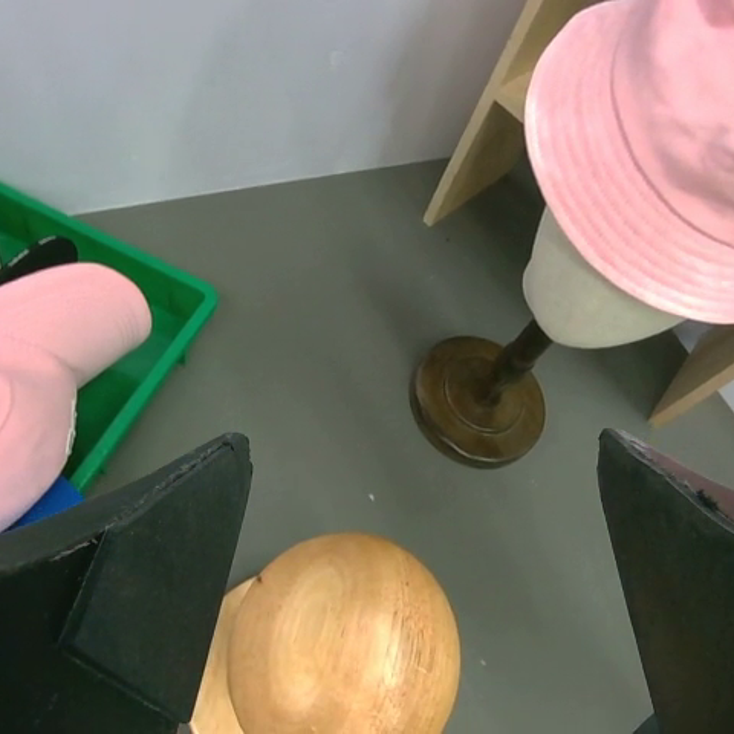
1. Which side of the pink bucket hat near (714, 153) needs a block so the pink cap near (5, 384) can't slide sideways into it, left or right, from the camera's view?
left
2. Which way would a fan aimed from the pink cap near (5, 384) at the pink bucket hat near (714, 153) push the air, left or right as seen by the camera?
right
